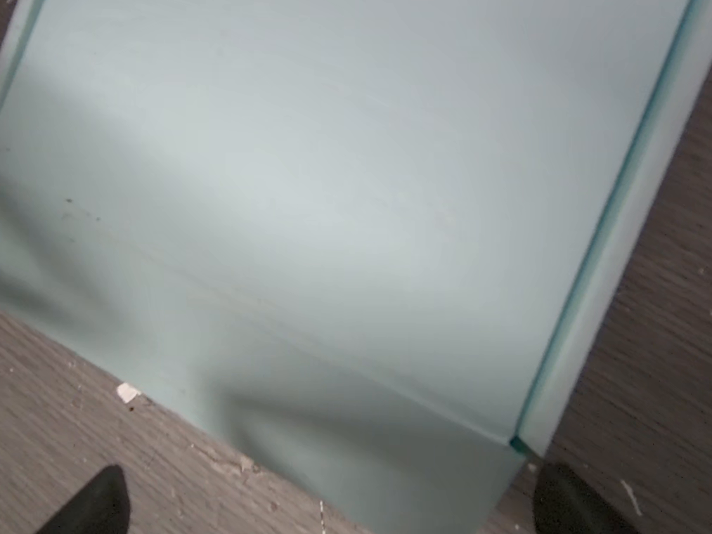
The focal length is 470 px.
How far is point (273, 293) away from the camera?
10.5 centimetres

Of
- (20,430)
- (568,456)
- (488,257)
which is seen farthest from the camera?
(20,430)

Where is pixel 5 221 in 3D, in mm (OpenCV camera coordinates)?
(-90, -11, 116)

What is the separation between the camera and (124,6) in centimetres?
10.7

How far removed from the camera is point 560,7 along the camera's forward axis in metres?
0.094

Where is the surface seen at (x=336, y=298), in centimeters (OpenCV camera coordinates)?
(-0.5, 0.6, 10.3)

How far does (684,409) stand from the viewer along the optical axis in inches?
5.23

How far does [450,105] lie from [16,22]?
0.360 ft

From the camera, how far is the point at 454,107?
0.098 meters

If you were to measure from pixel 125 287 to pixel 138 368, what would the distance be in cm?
2.0

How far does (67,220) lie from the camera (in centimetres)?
11.1

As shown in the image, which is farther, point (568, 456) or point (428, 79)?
point (568, 456)

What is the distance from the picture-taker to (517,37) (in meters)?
0.096

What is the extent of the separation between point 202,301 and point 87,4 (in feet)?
0.244

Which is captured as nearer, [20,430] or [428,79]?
[428,79]

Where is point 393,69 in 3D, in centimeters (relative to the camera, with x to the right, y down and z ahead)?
(0.8, -4.0, 9.9)

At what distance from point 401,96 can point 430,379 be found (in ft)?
0.184

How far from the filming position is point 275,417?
11.3cm

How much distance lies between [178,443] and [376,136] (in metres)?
0.113

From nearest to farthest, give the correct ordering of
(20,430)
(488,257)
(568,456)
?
(488,257), (568,456), (20,430)

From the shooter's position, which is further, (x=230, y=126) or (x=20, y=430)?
(x=20, y=430)

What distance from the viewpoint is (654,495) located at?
0.135m

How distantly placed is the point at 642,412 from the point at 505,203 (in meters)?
0.076
